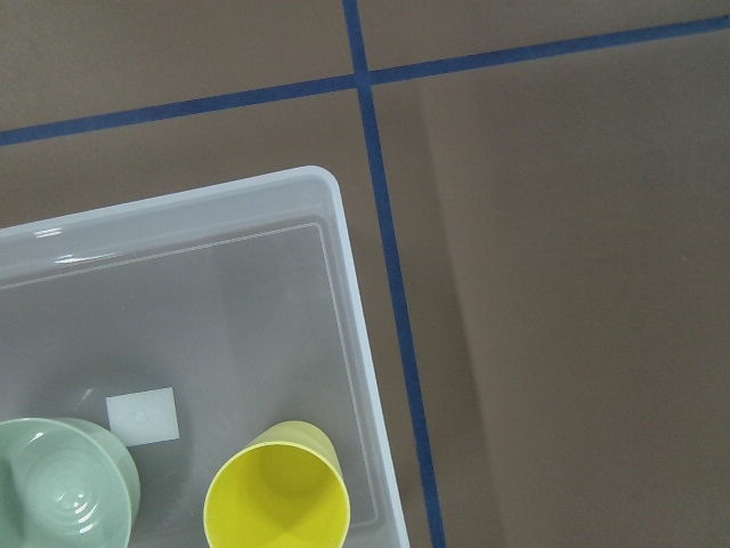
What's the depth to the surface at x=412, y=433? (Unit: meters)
0.371m

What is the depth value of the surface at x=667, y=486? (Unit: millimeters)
375mm

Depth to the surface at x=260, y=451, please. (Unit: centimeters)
36.0cm

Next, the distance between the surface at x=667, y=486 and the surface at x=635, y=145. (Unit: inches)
9.6in

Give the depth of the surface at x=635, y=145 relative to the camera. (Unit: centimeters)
37.6cm

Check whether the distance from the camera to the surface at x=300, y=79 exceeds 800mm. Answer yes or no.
no

